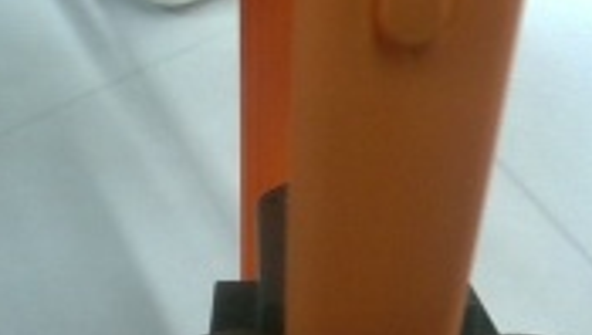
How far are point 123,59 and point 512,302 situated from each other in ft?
0.613

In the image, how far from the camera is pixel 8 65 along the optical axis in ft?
1.051

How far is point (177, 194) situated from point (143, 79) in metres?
0.063

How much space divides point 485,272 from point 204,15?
167 millimetres

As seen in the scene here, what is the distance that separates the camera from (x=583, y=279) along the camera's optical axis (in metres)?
0.229

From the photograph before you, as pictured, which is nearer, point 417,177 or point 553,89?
point 417,177

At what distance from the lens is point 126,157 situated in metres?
0.280

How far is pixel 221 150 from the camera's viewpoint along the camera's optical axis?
277mm

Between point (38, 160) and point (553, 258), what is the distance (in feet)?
0.628

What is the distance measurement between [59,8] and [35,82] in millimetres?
46

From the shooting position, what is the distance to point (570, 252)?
23.5 cm

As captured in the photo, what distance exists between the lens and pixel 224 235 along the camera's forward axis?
25.4cm

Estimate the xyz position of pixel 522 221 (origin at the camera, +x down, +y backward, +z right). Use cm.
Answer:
(1.8, -24.3, 7.4)

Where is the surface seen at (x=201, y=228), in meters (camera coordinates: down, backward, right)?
(0.022, -0.257, -0.034)

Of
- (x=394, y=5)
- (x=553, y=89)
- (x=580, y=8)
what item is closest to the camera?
(x=394, y=5)

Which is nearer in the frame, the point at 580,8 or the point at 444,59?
the point at 444,59

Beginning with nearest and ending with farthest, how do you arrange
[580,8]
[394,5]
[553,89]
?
[394,5]
[553,89]
[580,8]

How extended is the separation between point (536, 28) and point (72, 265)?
0.650ft

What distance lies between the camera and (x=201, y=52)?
1.019ft

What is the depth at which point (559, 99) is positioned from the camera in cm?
27.3

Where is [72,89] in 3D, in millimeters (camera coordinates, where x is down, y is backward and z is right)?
(-32, -307, -94)

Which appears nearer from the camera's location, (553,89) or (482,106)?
(482,106)

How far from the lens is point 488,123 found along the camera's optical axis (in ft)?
0.171
